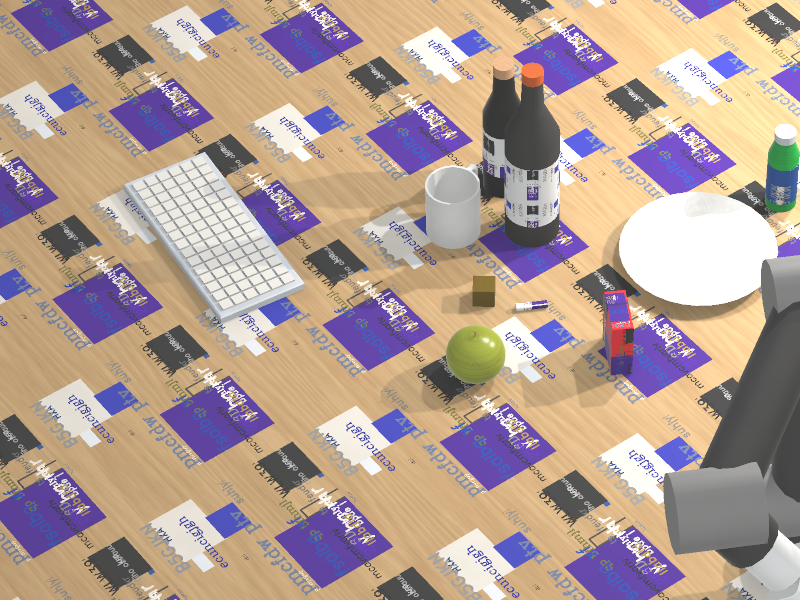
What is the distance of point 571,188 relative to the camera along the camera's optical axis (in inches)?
196.84

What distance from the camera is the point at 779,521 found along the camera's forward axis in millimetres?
4406

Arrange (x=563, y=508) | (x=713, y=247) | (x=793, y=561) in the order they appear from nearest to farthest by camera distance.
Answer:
(x=793, y=561), (x=563, y=508), (x=713, y=247)

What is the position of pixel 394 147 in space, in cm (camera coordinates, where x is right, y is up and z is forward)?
(-0.8, 21.8, 506.5)

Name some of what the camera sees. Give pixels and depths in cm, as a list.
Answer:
- keyboard (213, 237): 492.7 cm
- mug (453, 206): 486.3 cm

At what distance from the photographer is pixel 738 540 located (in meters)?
4.023

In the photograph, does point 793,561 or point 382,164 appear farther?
point 382,164

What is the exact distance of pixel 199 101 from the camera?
202.39 inches

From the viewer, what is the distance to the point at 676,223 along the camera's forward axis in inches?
194.45

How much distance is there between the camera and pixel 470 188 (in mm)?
4927

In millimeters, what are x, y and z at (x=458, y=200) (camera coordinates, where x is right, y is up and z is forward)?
(82, 139, 4957)

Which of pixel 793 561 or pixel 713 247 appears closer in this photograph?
pixel 793 561

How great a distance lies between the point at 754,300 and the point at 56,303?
3.142 ft

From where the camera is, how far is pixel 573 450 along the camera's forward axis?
15.308ft

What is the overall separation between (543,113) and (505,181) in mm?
139

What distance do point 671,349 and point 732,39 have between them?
0.626 metres

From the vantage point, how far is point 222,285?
4.863 m

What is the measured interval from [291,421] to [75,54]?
79.9cm
